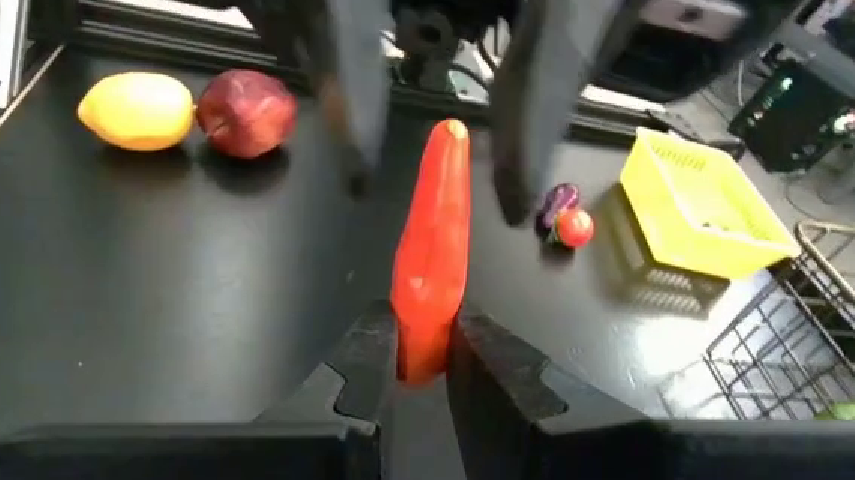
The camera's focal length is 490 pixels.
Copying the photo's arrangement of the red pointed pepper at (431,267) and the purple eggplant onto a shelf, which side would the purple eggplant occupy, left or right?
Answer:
right
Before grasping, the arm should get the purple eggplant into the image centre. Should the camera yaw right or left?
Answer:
right
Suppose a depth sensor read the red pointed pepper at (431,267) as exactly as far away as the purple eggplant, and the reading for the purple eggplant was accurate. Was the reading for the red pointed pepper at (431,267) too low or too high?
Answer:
too high
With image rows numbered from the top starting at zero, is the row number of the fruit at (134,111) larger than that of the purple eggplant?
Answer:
no
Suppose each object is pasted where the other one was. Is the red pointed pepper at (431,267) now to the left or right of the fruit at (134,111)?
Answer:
left
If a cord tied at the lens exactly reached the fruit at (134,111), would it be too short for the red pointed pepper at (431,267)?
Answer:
no
